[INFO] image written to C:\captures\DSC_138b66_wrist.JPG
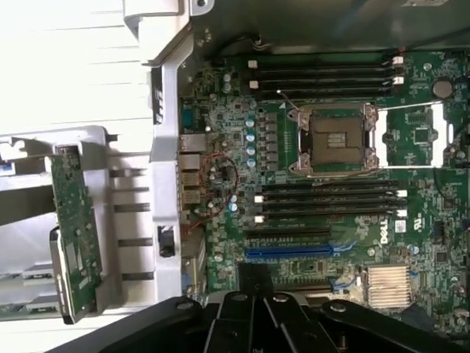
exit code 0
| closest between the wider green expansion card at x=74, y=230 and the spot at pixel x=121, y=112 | the wider green expansion card at x=74, y=230 |
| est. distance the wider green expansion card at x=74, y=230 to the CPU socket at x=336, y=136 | 28.1 cm |
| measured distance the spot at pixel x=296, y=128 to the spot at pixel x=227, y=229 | 13.1 cm |
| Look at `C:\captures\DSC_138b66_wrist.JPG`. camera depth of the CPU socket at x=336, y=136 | 36.0 cm |
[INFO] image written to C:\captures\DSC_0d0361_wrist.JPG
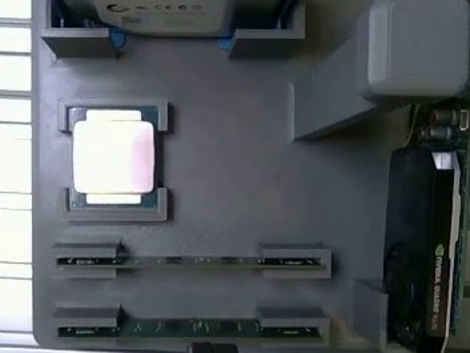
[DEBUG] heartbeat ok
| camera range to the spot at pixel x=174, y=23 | 26.6 cm |
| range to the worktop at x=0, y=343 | 28.3 cm |
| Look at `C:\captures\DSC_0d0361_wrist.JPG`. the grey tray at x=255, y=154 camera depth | 29.4 cm |
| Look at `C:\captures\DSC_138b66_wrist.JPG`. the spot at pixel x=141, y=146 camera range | 38.1 cm |
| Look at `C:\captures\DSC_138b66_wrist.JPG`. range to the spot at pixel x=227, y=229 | 36.3 cm |
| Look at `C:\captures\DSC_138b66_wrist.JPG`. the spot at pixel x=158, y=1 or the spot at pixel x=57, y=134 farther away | the spot at pixel x=57, y=134 |
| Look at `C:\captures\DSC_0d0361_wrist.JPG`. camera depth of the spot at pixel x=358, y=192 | 30.0 cm |
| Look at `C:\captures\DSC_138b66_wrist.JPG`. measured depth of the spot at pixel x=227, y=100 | 35.8 cm |
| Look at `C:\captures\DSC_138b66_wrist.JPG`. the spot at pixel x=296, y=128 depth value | 35.9 cm |
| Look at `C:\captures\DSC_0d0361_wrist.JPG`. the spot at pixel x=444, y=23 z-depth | 16.1 cm |
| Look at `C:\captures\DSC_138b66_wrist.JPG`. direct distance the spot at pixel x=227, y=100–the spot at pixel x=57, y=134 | 19.3 cm |
